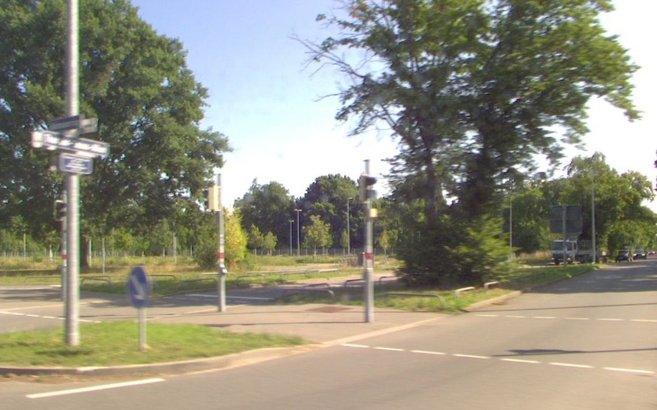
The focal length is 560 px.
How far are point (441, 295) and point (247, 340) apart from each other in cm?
990

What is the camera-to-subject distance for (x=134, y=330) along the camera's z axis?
9574 mm

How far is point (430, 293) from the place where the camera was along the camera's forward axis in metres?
18.1

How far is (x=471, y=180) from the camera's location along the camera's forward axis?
2186 cm

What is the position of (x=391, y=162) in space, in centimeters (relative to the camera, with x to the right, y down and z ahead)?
(251, -159, 2247)

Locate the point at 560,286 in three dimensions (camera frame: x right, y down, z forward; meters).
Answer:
(10.38, 3.51, 25.06)

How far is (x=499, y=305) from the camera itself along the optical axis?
16366mm

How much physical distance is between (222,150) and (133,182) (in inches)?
276

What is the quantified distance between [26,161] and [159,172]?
9.31m

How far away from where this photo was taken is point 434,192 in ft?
70.5

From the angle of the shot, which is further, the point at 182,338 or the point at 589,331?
the point at 589,331

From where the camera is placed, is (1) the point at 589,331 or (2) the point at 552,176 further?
(2) the point at 552,176

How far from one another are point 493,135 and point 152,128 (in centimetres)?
2447

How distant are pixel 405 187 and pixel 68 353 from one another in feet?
48.9

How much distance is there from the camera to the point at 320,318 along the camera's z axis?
42.2 ft

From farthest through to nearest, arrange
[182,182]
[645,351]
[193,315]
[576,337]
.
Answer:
1. [182,182]
2. [193,315]
3. [576,337]
4. [645,351]

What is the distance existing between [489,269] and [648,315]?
7124 millimetres

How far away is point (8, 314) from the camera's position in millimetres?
13994

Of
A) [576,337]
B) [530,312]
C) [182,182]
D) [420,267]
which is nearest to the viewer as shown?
[576,337]

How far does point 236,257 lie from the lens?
40.7 meters

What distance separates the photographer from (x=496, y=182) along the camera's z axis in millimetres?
21080

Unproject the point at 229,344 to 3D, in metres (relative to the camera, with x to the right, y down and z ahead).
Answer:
(-1.51, 2.06, 8.52)
